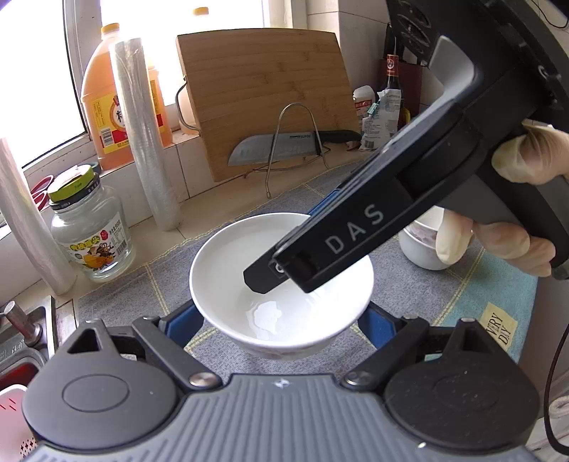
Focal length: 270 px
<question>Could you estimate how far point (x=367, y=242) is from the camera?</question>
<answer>77 mm</answer>
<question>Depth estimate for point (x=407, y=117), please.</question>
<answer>560 mm</answer>
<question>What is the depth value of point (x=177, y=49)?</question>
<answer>302 mm</answer>
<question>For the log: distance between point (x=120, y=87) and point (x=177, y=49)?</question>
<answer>117 mm</answer>
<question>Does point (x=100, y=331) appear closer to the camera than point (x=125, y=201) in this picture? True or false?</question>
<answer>true</answer>
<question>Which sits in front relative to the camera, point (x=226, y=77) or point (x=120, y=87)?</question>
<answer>point (x=120, y=87)</answer>
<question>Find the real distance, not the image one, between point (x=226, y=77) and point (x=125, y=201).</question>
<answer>260 mm</answer>
